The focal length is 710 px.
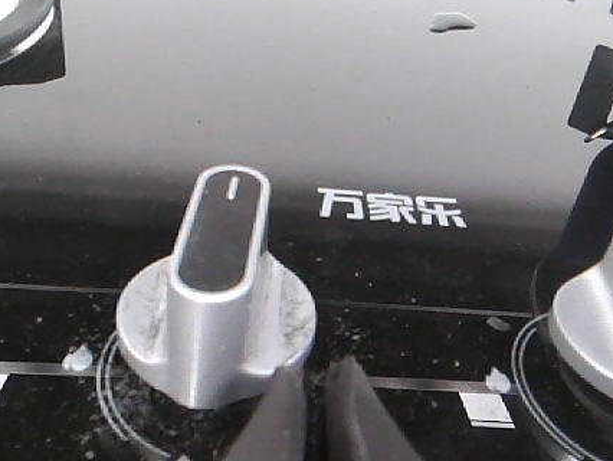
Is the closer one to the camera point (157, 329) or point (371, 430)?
point (371, 430)

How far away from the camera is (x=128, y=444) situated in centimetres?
14.8

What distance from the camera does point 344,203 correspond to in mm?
228

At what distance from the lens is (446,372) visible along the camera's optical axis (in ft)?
0.570

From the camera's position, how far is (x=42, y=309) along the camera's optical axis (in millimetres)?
174

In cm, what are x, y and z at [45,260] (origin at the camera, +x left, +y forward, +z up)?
(6.8, 18.8, -0.8)

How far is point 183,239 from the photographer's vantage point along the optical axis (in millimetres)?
139

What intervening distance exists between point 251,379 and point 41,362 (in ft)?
0.172

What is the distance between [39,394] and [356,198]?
0.115 meters

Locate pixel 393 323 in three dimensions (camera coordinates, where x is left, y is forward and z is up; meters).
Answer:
(-0.023, 0.185, -0.024)

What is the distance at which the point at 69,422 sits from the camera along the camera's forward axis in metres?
0.151

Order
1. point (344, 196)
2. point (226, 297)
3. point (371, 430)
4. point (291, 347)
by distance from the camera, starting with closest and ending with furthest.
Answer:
point (371, 430) → point (226, 297) → point (291, 347) → point (344, 196)

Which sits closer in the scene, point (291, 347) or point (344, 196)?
point (291, 347)

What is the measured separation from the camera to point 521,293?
0.201m

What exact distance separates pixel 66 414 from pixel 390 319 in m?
0.082

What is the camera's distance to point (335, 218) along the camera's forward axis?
0.723ft

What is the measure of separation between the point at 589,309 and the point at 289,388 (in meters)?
0.099

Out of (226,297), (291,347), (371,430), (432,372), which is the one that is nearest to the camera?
(371,430)

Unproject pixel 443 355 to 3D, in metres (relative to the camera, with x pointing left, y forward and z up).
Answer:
(-0.034, 0.178, -0.031)

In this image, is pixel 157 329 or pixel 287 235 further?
pixel 287 235

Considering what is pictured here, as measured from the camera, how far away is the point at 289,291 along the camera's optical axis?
0.163 m

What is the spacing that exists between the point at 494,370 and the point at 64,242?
0.386 ft

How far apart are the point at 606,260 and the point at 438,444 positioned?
0.197ft
